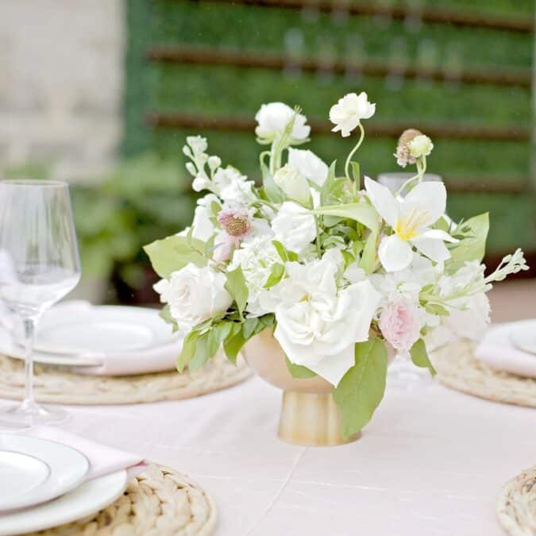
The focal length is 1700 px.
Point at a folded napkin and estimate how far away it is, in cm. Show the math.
Position in the image: (92, 452)
Edges: (22, 430), (140, 471)
Size in pixels = √((140 − 22)² + (471 − 430)²) = 125 px
Actual size ≈ 11.3 cm
Distance = focal length × actual size / size in pixels = 1700 × 11.3 / 125 = 153.7 cm
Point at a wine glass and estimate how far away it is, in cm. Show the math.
Position in the image: (29, 271)
Edges: (26, 426), (31, 180)
Size in pixels = √((31 − 26)² + (426 − 180)²) = 246 px
Actual size ≈ 25.4 cm
Distance = focal length × actual size / size in pixels = 1700 × 25.4 / 246 = 175.5 cm
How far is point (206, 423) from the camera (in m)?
1.782
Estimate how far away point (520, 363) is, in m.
1.930
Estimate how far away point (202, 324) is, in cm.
166.6
